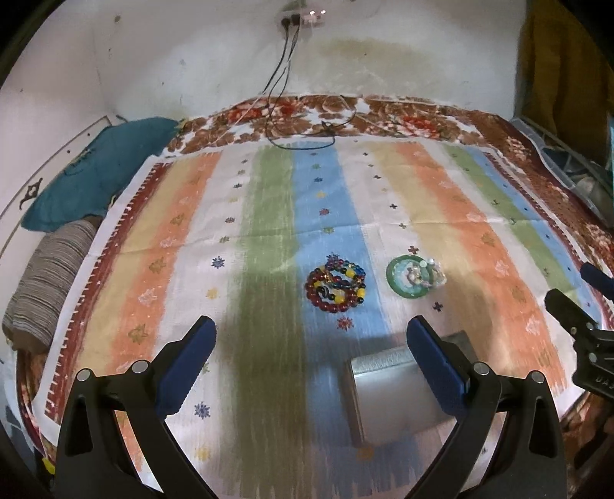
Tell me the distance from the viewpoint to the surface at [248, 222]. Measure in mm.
435 mm.

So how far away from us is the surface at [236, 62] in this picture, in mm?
680 mm.

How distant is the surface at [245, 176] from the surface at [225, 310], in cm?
35.8 cm.

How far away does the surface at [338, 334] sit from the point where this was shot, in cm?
29.0 cm.

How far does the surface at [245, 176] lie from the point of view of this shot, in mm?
544 mm.

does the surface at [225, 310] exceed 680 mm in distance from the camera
Nope.

